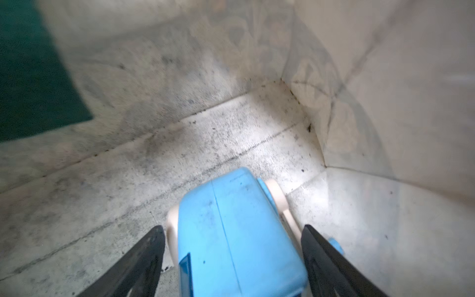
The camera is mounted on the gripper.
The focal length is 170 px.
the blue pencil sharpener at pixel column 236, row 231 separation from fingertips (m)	0.006
